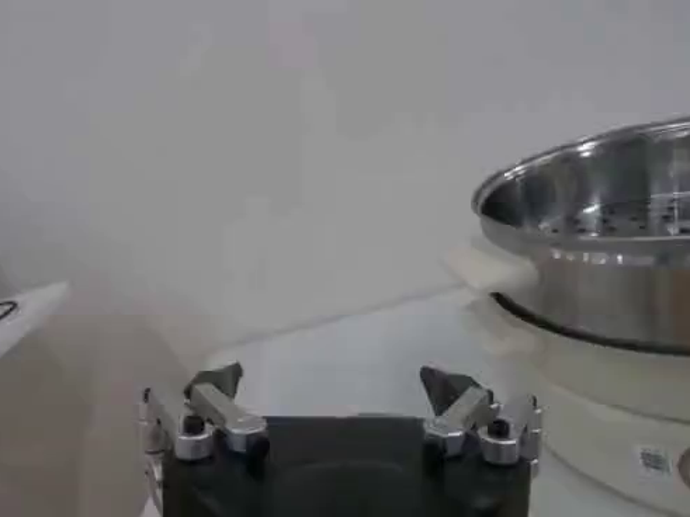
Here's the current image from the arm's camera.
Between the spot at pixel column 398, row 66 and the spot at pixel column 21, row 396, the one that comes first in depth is the spot at pixel column 398, row 66.
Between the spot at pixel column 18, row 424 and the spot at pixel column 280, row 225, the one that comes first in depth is the spot at pixel column 280, row 225.
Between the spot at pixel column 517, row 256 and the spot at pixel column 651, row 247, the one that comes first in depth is the spot at pixel column 651, row 247.
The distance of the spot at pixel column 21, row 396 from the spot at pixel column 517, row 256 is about 36.5 in.
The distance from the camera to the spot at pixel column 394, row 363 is 24.0 in.
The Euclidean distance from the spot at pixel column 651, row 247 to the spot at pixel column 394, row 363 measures 15.4 in.
